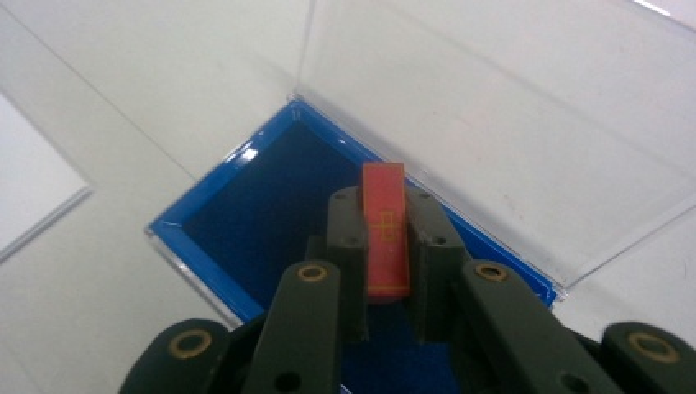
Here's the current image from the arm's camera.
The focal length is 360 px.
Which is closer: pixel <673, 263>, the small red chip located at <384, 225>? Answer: small red chip located at <384, 225>
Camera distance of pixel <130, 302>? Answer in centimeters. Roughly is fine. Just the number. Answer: 14
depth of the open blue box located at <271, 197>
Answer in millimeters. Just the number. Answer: 143
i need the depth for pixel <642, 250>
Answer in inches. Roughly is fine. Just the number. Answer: 6
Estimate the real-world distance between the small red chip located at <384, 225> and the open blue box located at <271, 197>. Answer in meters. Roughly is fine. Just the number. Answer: 0.07
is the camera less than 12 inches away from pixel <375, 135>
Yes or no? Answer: yes
